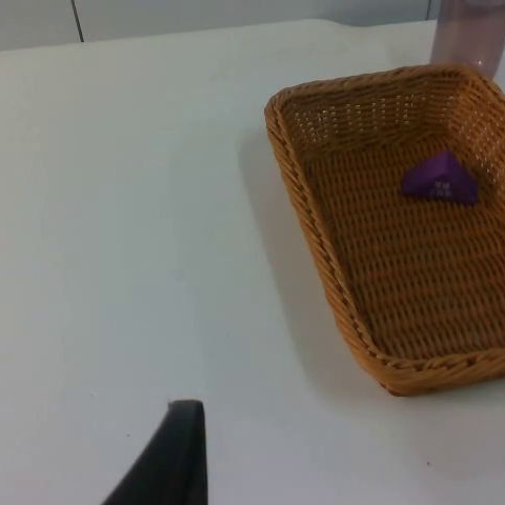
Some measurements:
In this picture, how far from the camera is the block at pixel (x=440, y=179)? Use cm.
53.4cm.

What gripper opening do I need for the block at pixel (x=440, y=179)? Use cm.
5.5cm.

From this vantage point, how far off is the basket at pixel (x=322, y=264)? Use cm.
44.5cm.

